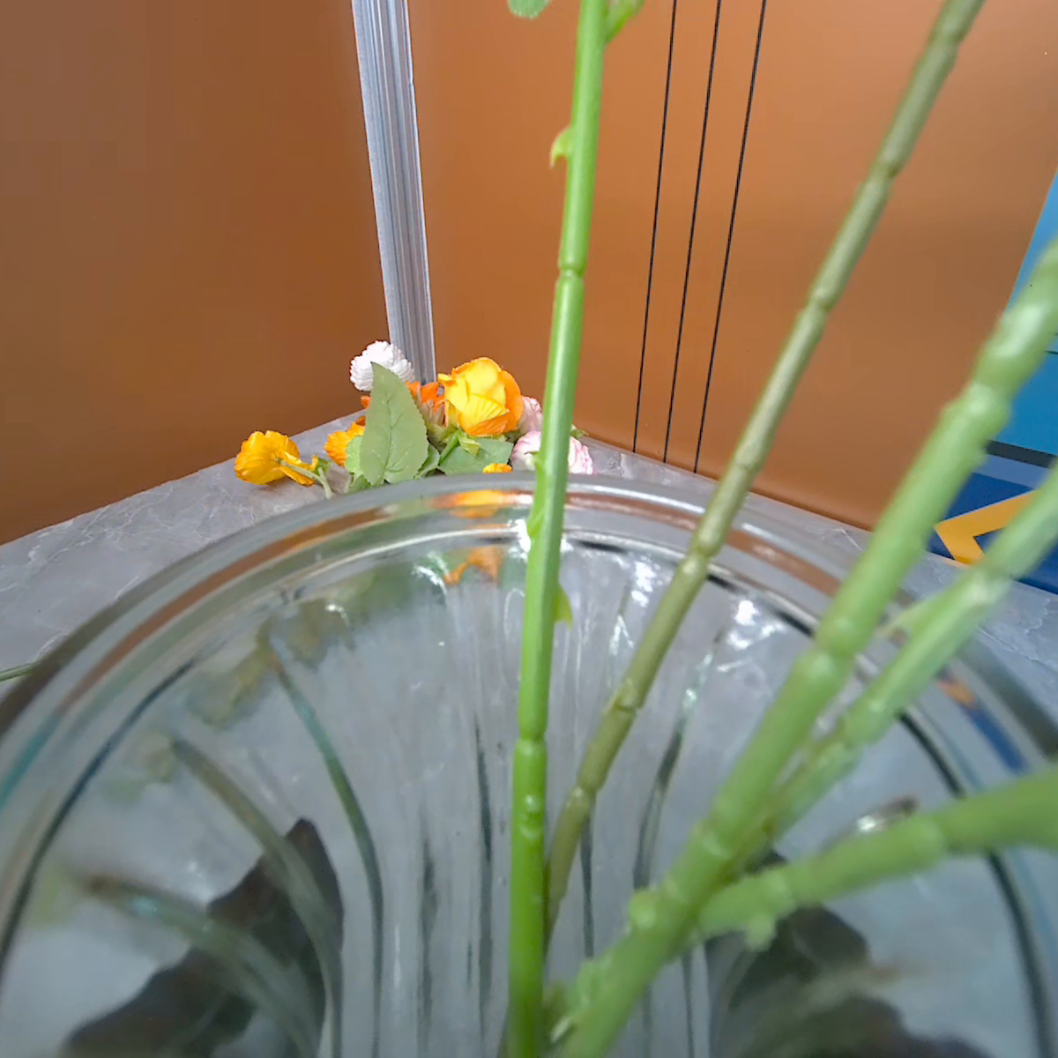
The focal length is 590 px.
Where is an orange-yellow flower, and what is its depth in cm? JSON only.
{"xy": [484, 402], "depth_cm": 47.0}
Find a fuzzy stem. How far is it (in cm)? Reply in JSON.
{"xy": [660, 927], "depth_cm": 6.6}
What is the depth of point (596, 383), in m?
0.659
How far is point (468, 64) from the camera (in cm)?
61.4
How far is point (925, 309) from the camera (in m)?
0.447
